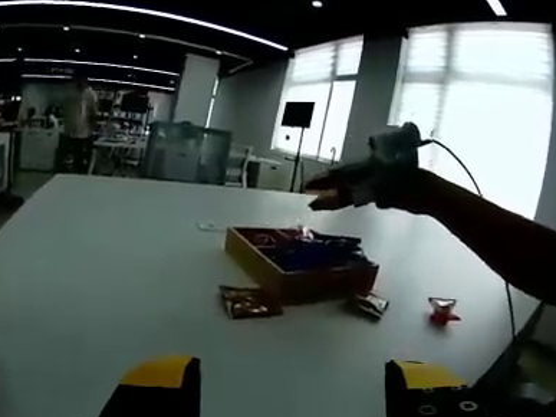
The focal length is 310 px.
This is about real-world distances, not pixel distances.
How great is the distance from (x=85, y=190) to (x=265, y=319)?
742 mm

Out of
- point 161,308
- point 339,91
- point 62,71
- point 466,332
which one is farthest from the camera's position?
point 62,71

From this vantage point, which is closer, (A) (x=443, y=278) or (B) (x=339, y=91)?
(A) (x=443, y=278)

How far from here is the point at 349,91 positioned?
356.8 cm

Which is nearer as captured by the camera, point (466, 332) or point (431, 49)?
point (466, 332)

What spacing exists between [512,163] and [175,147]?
97.37 inches

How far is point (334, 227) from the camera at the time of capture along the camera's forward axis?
91.6 cm

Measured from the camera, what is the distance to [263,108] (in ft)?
16.840

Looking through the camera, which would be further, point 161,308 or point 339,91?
point 339,91

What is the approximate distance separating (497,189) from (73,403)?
2740 mm

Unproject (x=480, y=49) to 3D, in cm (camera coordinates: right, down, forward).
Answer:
(189.2, -154.0, 208.6)

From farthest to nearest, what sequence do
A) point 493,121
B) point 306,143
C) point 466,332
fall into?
point 306,143, point 493,121, point 466,332

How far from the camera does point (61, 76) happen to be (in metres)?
4.597

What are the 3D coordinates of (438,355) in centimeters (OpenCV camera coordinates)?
(20.7, 18.9, 31.6)

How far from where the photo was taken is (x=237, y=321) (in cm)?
34.1

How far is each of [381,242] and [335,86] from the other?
3444 millimetres

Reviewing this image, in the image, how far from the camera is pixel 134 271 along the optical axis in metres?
0.401

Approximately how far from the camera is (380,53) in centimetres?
309.2

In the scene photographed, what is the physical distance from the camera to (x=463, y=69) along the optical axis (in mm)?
2271

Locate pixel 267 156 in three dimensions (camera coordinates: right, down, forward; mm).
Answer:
(-166, -859, 4895)

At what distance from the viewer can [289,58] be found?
4.626 metres

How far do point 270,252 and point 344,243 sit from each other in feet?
0.460

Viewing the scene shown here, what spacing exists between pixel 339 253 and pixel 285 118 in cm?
377.0
